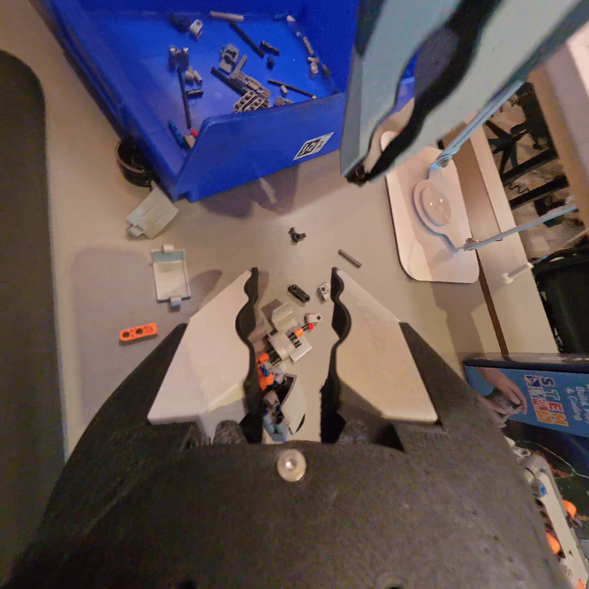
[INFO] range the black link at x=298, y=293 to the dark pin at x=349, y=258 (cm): 8.2
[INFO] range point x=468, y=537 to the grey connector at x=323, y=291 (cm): 21.9
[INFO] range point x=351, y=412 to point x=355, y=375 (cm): 1.1
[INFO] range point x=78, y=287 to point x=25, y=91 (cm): 14.1
